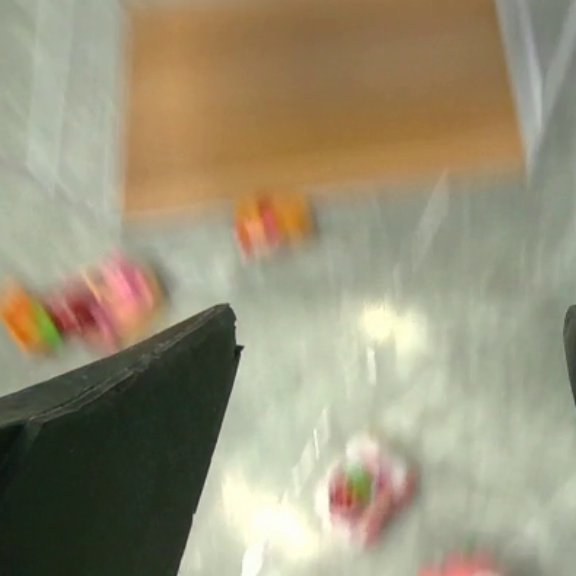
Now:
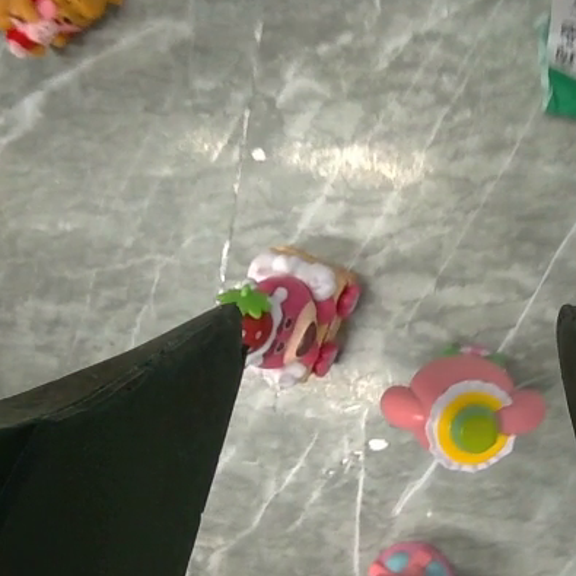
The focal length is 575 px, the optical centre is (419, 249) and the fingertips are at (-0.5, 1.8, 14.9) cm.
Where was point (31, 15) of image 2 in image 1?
[257, 221]
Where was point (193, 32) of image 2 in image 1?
[353, 264]
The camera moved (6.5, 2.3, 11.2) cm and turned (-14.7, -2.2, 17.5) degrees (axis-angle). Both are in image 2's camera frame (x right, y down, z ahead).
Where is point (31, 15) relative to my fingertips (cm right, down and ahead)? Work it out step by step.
In image 1: (257, 221)
Lens distortion: small
Corrected for the turn = (257, 221) rotated by (14.7, 2.2, -17.5) degrees = (251, 121)
Parallax in x = 251 − 31 = 220 px
Pixels from centre = 251 − 419 = -168 px
Depth = (focal length × move right − pixels from centre × move ahead) / parallax = (575 × 6.5 − (-168) × 11.2) / 220 = (3737.5 − (-1881.6)) / 220 = 5619.1 / 220 = 25.5 cm
Right of the camera ≈ -17.5 cm
Down from the camera ≈ -10.5 cm
Offset = (right, down, depth) − fingertips = (-17.5, -10.5, 25.5) − (-0.5, 1.8, 14.9) = (-17.0, -12.3, 10.6) cm
Would closing now pinch that exact spot? no
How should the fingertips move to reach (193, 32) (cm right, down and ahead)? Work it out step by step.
In image 1: (353, 264)
Lens distortion: small
Corrected for the turn = (353, 264) rotated by (14.7, 2.2, -17.5) degrees = (359, 133)
Parallax in x = 359 − 193 = 166 px
Pixels from centre = 359 − 419 = -60 px
Depth = (focal length × move right − pixels from centre × move ahead) / parallax = (575 × 6.5 − (-60) × 11.2) / 166 = (3737.5 − (-672)) / 166 = 4409.5 / 166 = 26.6 cm
Right of the camera ≈ -10.6 cm
Down from the camera ≈ -10.1 cm
Offset = (right, down, depth) − fingertips = (-10.6, -10.1, 26.6) − (-0.5, 1.8, 14.9) = (-10.1, -11.9, 11.7) cm
Would closing now pinch that exact spot? no
